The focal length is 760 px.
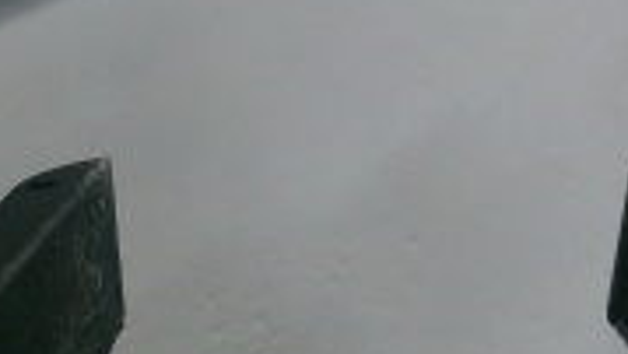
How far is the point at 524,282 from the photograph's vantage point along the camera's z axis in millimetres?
163

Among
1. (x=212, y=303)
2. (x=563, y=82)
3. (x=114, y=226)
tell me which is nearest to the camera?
(x=114, y=226)

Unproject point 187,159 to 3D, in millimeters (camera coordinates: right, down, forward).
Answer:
(-28, -4, 171)

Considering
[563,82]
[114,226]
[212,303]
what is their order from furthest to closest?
[563,82] → [212,303] → [114,226]

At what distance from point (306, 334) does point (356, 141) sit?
1.83 inches

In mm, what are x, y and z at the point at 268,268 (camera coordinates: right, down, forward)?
(-10, 19, 161)

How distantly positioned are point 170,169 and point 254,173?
0.019m

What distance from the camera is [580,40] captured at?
19.3cm

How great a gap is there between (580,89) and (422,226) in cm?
5.5

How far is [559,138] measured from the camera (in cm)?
18.0

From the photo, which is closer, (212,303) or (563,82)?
(212,303)

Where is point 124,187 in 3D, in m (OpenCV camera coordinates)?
(-0.041, 0.003, 0.167)

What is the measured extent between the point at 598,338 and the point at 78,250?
113mm

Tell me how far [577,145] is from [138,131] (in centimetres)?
10.1

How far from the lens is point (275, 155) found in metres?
0.172

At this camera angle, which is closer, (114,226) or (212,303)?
(114,226)

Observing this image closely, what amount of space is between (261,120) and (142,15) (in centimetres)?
4.1

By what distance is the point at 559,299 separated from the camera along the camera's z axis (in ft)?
0.531

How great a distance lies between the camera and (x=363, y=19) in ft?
0.625

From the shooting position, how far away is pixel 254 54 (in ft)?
0.604

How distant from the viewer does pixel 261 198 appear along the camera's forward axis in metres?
0.168

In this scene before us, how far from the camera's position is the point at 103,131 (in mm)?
172
